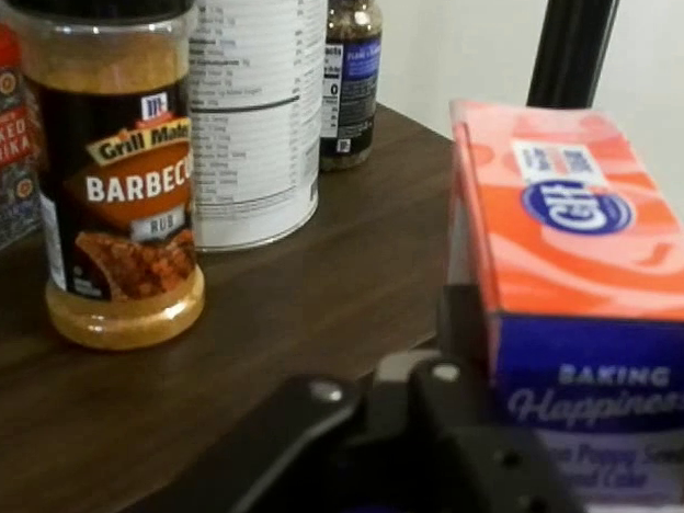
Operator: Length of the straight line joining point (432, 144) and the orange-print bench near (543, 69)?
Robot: I can't see the orange-print bench here.
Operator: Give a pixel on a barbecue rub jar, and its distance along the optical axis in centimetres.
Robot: (116, 161), 25.0 cm
